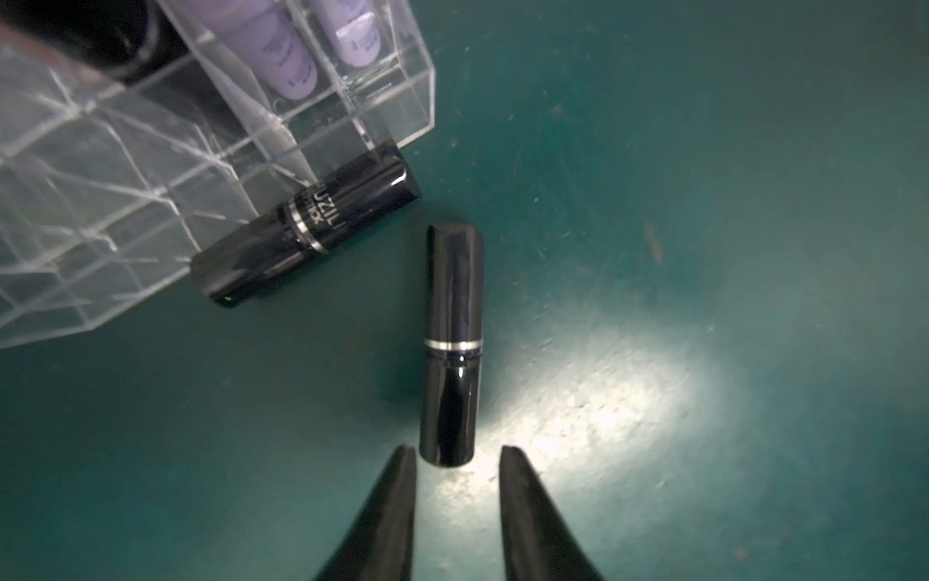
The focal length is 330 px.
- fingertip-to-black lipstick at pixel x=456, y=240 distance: 0.063 m
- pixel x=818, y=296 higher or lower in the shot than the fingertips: higher
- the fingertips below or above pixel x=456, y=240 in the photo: below
